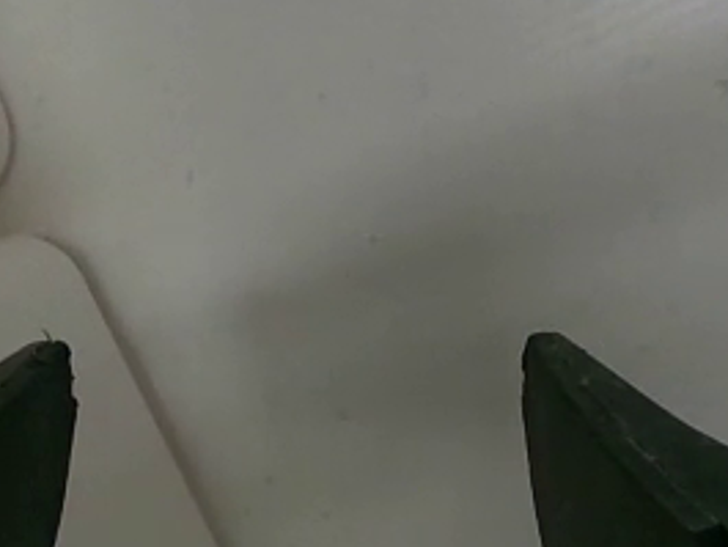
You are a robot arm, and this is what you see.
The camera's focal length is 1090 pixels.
Query: Out of the point at 721,449 and the point at 451,287, which one is the farther away? Reply in plain English.
Result: The point at 451,287, it's more distant.
Query: What is the depth value of the point at 690,199? Reply in plain English.
Result: 17.4 cm or so.
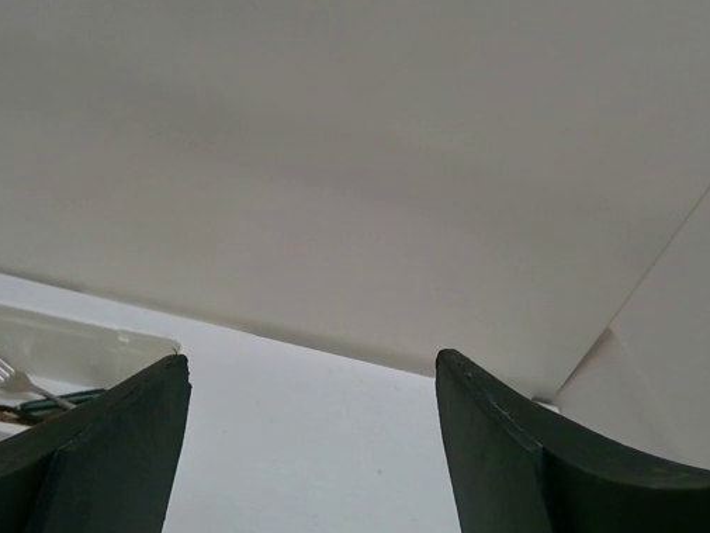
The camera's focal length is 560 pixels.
Query: Out of the point at 345,280 and the point at 221,114, which one is the farther away? Reply in plain English.
Result: The point at 345,280, it's more distant.
Query: What is the depth value of the point at 623,159? Reply in plain English.
Result: 58.6 cm or so.
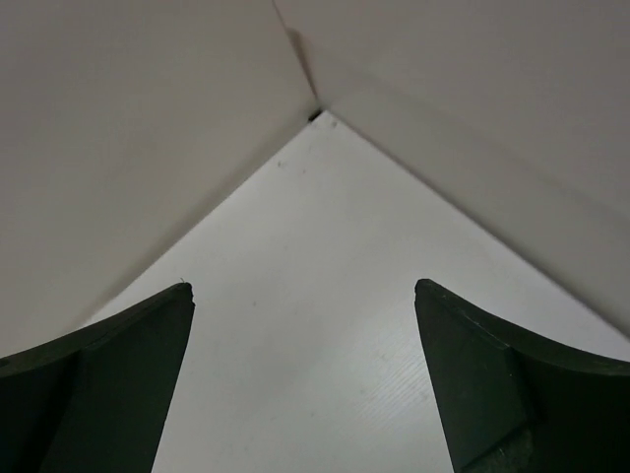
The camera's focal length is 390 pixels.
Query: Out of the point at 331,172 and the point at 156,105, which one is the farther away? Reply in plain English.
Result: The point at 331,172, it's more distant.
Query: What is the depth value of the point at 331,49? Reply in plain English.
Result: 44.4 cm or so.
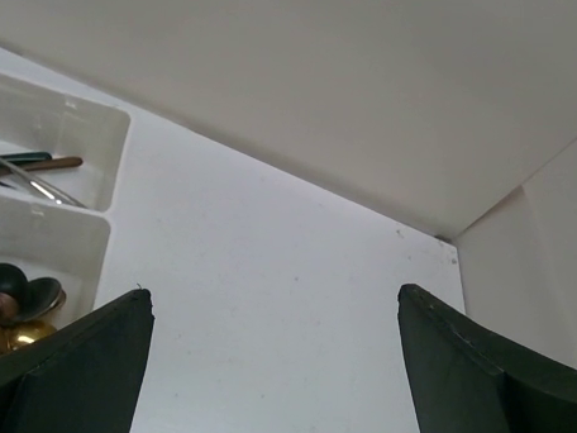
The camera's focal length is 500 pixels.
Query: Out of the point at 318,239 and the point at 0,146, which one is the farther away? Reply in plain English.
Result: The point at 318,239, it's more distant.
Query: What is the depth value of the point at 566,191? Reply in plain English.
Result: 61.9 cm or so.
